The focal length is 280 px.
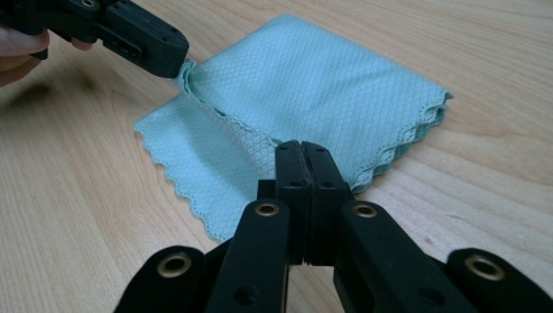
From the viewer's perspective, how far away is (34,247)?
144 millimetres

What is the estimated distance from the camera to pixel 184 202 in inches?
5.59

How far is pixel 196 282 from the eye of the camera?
2.10 inches

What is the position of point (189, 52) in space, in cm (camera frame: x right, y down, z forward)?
(-6.4, -7.7, 21.0)

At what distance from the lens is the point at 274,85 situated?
0.166m

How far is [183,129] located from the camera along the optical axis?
0.166 metres

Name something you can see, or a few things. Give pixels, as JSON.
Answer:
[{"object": "layered hem", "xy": [266, 138]}]

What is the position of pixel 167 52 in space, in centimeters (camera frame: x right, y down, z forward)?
(-5.7, -5.4, 14.8)

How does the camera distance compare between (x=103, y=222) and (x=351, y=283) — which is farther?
(x=103, y=222)

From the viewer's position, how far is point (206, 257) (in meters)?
0.062

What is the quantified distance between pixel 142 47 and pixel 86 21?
0.085 ft

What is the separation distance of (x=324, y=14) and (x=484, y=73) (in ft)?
0.364

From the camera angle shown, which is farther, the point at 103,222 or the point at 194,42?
the point at 194,42

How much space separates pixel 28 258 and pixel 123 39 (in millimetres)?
120

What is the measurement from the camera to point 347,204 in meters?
0.074

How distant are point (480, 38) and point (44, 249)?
265 mm

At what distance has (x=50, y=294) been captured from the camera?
0.129m

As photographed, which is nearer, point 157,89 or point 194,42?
point 157,89
